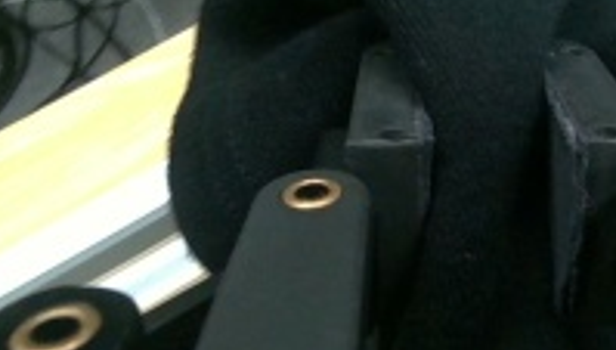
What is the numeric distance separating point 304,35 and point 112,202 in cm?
26.7

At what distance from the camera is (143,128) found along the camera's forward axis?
0.382m

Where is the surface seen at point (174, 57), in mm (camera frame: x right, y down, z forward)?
(-75, -69, 409)

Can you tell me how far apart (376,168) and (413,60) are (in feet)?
0.062

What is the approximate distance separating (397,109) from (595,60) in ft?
0.119

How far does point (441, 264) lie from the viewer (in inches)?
3.50

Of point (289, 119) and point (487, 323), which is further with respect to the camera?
point (289, 119)

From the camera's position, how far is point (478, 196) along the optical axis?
0.090 metres

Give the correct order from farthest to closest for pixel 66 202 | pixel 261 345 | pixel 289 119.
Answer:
pixel 66 202 > pixel 289 119 > pixel 261 345

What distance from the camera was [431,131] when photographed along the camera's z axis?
91 millimetres

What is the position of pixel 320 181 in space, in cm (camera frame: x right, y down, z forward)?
(0.2, 0.1, 8.3)

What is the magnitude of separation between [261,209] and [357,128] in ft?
0.063

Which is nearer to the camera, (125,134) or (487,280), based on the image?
(487,280)

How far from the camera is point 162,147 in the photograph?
36.7cm

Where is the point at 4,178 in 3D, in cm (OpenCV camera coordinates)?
(-16.0, 0.1, 40.1)

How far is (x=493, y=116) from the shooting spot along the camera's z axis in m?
0.092

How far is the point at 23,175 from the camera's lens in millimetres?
396

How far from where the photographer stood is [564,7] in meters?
0.110

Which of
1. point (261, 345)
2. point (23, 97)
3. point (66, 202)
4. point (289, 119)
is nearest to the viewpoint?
point (261, 345)

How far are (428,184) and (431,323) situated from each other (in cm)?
1.8

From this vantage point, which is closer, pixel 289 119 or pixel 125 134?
pixel 289 119

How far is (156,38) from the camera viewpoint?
4.583 ft

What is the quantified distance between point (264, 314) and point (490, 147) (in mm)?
43
